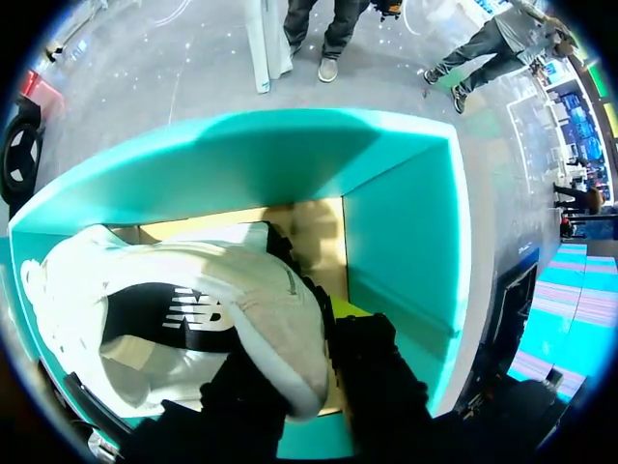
Q1. Please verify whether the lens is less than 110 millimetres from the surface at column 161, row 220. Reply YES or NO.
A1. NO

Q2. Which one is closer up, the surface at column 216, row 210 or the surface at column 368, row 58?
A2. The surface at column 216, row 210

Q3. Estimate the camera's range to the surface at column 355, row 78. Measure in mm. Roughly is fine. Spell it out.
A3. One thousand thirty-seven millimetres

Q4. How much more remote from the camera is the surface at column 397, row 306 than the surface at column 429, row 217? Measure in mm. Roughly is fine. Spell it out.
A4. Thirty millimetres

Q5. Give an estimate of the distance between the surface at column 355, row 78 and the surface at column 368, row 58. Measure in mm. Roughly is fine. Spell it out.
A5. Two hundred eighty-three millimetres

Q6. Depth of the surface at column 352, row 80 from the viewer? Measure in mm. Roughly is fine. Spell it out.
A6. One thousand thirty-three millimetres

Q7. Could you work out the distance between the surface at column 429, row 217 and the surface at column 397, row 306? Measure in mm. Roughly is fine. Spell it out.
A7. Sixty millimetres

